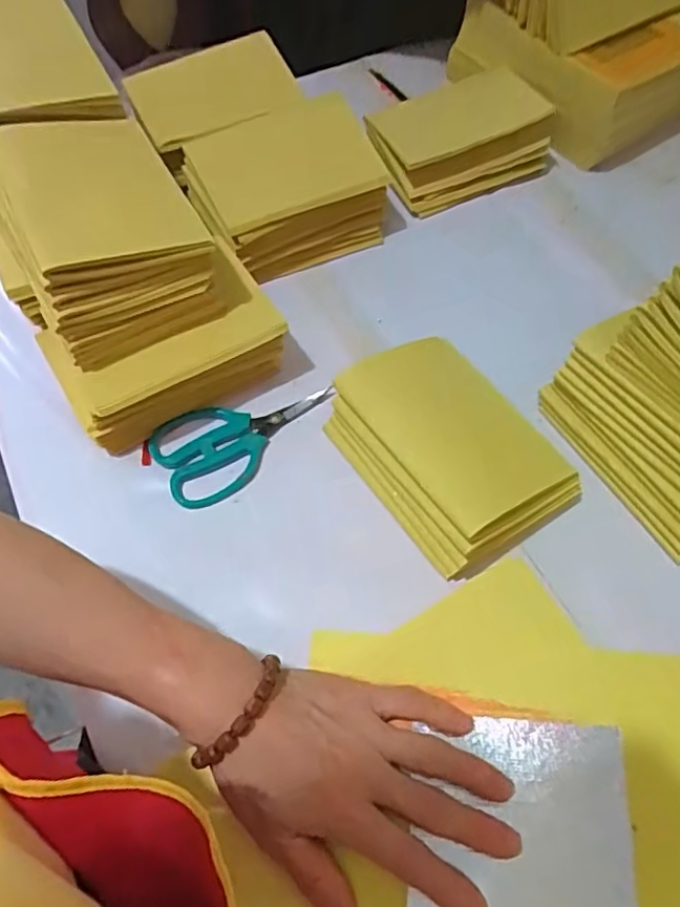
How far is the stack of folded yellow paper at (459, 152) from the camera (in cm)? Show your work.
Edge pixels: (388, 172), (553, 106)
Actual size parallel to the image plane ≈ 18.7 cm
Size in pixels = sqrt((553 - 388)^2 + (172 - 106)^2) = 178 px
Focal length ≈ 620 px
Depth = focal length * actual size / size in pixels = 620 * 18.7 / 178 = 65.1 cm
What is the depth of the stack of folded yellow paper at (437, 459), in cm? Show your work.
Edge pixels: (372, 355), (521, 540)
Actual size parallel to the image plane ≈ 18.1 cm
Size in pixels = sqrt((521 - 372)^2 + (540 - 355)^2) = 238 px
Depth = focal length * actual size / size in pixels = 620 * 18.1 / 238 = 47.2 cm
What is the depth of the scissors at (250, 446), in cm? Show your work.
Edge pixels: (173, 500), (334, 387)
Actual size parallel to the image plane ≈ 15.9 cm
Size in pixels = sqrt((334 - 173)^2 + (500 - 387)^2) = 197 px
Depth = focal length * actual size / size in pixels = 620 * 15.9 / 197 = 50.0 cm
